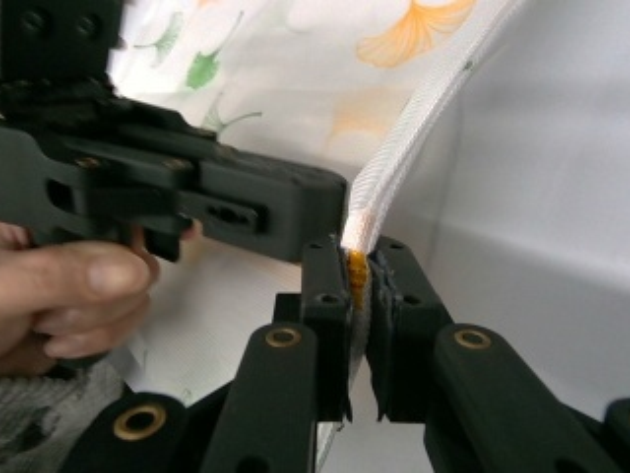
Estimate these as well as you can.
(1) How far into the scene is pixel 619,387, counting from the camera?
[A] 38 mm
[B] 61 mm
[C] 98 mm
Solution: C
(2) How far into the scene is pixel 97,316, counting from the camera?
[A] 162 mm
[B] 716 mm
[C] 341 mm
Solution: A
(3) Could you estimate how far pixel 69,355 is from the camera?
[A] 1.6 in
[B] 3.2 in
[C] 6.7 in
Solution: C
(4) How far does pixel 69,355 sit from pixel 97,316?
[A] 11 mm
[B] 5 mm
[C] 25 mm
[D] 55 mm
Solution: C
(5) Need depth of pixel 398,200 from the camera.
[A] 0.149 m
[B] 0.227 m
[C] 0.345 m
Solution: A
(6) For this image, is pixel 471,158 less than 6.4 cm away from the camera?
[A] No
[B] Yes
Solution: A
